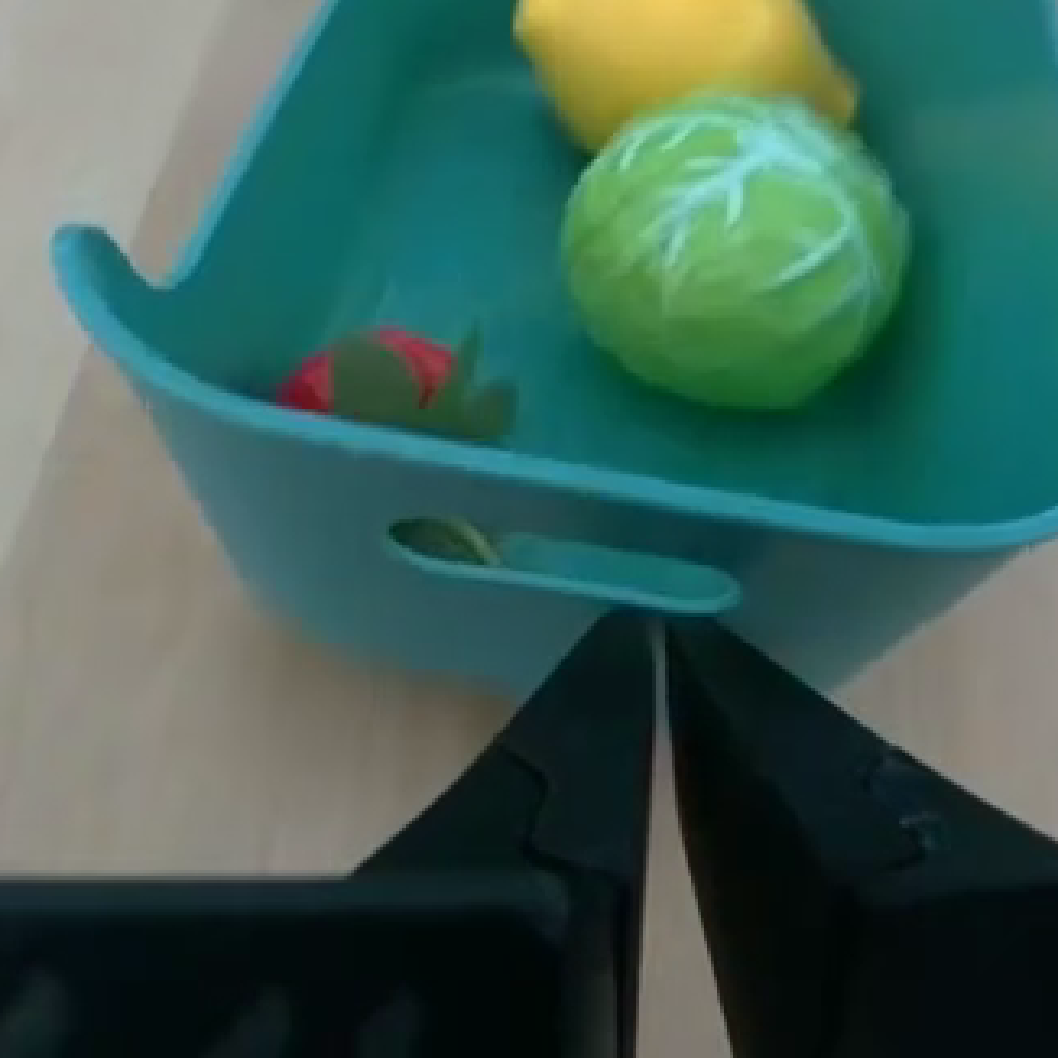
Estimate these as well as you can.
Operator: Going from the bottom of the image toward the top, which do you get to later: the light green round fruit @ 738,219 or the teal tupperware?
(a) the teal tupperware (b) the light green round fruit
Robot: b
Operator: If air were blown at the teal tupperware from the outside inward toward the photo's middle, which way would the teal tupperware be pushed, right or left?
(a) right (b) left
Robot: b
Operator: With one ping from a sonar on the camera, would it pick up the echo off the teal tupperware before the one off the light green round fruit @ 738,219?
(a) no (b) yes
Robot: b
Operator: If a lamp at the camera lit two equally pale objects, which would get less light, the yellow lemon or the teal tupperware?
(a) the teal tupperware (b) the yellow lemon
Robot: b
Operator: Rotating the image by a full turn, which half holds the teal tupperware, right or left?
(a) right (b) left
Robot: a
